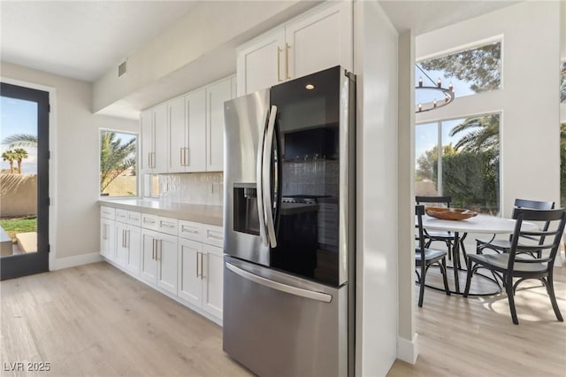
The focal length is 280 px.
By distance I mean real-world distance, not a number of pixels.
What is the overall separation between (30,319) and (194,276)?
4.91ft

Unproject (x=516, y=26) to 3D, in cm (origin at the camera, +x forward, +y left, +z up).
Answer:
(422, -355, 246)

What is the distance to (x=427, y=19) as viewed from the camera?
172cm

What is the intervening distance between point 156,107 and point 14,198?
6.84ft

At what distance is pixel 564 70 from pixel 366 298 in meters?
5.46

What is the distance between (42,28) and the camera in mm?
2711

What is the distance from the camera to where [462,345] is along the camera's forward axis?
80.9 inches

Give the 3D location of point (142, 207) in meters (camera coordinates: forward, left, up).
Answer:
(3.08, 1.56, -0.21)

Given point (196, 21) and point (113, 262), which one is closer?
point (196, 21)

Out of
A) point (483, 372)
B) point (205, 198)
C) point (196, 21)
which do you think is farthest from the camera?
point (205, 198)

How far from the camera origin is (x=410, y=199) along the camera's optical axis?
1873mm

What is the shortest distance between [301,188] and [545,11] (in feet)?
17.1

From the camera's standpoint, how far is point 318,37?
1611 millimetres

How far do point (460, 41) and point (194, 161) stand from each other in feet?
15.5

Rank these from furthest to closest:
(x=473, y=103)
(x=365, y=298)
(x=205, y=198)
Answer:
(x=473, y=103)
(x=205, y=198)
(x=365, y=298)

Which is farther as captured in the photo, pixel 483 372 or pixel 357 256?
pixel 483 372

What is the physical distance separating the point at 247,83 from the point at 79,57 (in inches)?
106

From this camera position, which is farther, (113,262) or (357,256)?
(113,262)

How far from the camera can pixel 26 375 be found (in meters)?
1.75

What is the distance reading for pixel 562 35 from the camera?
4.06 metres

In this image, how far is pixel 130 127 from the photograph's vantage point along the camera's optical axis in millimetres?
4625

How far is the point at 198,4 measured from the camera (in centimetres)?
233

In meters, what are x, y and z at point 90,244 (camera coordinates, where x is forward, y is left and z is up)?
(4.18, 2.90, -0.85)
